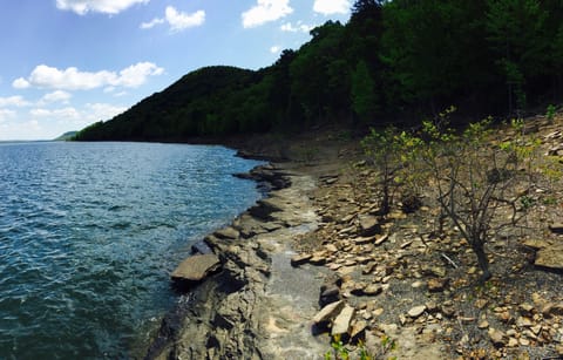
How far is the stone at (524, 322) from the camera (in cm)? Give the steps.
Edges: (515, 322), (532, 322)
Actual size ≈ 32.8 cm
Size in pixels = 532 - 515 = 17 px
Focal length ≈ 310 px
Distance from the camera = focal length × actual size / size in pixels = 310 × 32.8 / 17 = 598.1 cm
